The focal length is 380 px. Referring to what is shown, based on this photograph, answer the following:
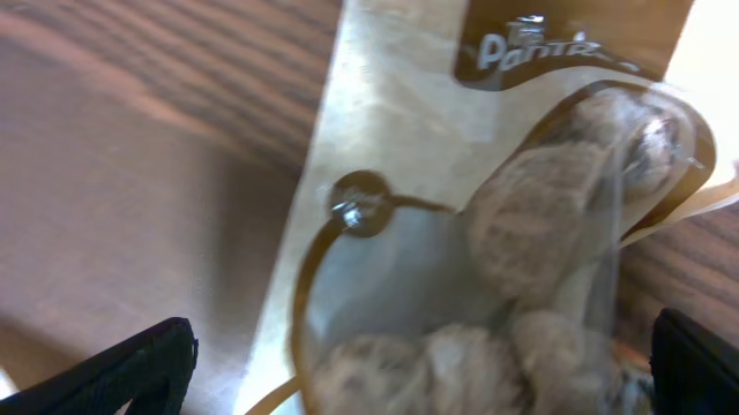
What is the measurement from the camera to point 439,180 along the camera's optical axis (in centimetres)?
14.2

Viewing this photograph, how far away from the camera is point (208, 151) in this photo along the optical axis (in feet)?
0.45

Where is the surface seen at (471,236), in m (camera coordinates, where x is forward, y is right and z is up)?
(0.139, 0.037, -0.011)

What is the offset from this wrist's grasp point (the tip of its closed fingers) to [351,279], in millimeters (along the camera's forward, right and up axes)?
(43, -7, 7)

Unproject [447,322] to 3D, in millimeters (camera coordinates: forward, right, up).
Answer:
(137, 28, -42)

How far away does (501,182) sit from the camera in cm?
13.8

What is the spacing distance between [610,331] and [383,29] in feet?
0.48

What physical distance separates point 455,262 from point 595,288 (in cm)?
5.4

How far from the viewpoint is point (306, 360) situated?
135 millimetres

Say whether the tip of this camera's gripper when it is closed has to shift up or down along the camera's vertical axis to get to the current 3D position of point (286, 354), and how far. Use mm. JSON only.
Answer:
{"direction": "down", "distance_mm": 19}

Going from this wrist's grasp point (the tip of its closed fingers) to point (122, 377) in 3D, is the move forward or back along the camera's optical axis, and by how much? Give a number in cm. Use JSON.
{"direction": "back", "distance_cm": 2.4}

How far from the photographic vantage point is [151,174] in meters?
0.14

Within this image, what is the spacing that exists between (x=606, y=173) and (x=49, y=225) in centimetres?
20.3

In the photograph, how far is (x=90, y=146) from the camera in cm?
13.5

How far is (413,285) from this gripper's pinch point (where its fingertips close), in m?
0.05

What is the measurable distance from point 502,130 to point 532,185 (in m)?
0.02

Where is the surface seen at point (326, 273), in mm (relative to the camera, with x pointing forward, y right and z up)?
(138, -17, -24)

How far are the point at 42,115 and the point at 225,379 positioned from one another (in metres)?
0.12

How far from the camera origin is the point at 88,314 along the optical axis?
0.13 meters

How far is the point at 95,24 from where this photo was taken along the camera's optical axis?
13.8 centimetres

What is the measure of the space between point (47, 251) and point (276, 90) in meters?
0.10

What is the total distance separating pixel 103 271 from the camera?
0.438 feet
